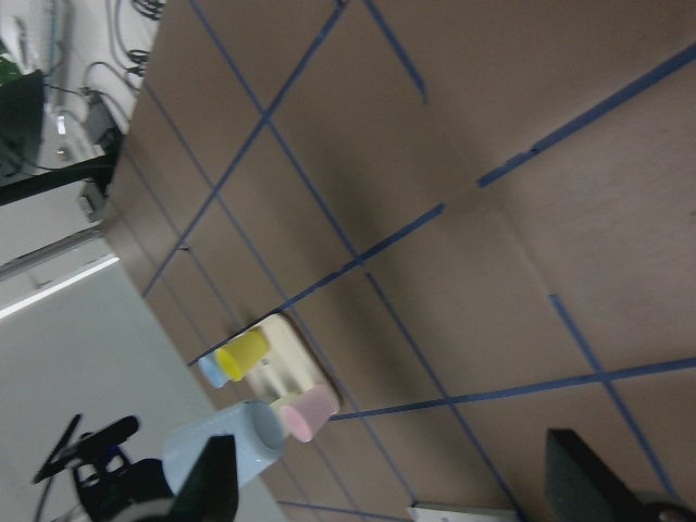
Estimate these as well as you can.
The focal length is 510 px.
**Question:** What is the depth value of the spot at pixel (281, 500)?
a: 660 mm
b: 1423 mm
c: 306 mm
**Answer:** b

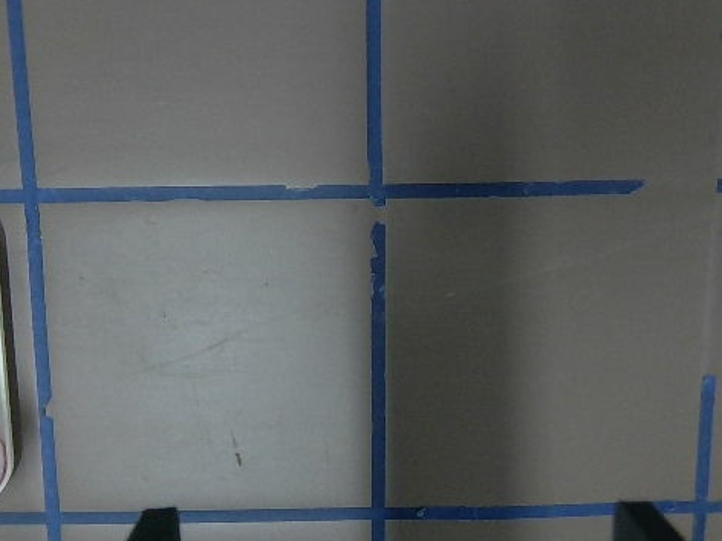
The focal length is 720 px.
**Question:** What is the depth value of the spot at pixel (507, 141)?
a: 234 mm
b: 489 mm
**Answer:** b

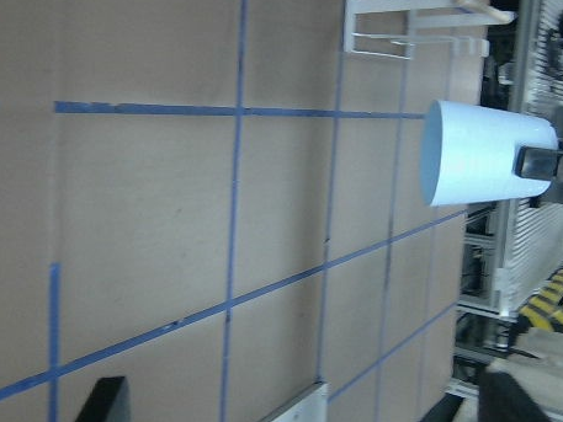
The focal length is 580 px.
**Question:** What is the depth value of the spot at pixel (43, 51)?
a: 1183 mm
b: 1894 mm
c: 739 mm
d: 462 mm
**Answer:** d

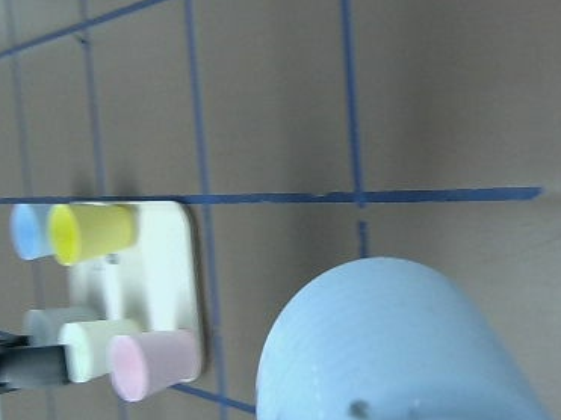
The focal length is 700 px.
**Question:** What is the depth value of the spot at pixel (560, 245)?
a: 704 mm
b: 498 mm
**Answer:** b

